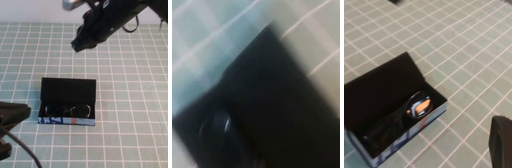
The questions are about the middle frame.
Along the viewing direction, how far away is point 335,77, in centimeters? 34.2 cm.
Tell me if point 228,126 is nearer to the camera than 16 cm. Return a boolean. False
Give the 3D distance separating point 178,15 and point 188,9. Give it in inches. 0.5 in.
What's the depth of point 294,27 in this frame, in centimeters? 35.9 cm.
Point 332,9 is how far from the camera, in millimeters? 357 mm.
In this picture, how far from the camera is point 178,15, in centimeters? 37.1 cm.
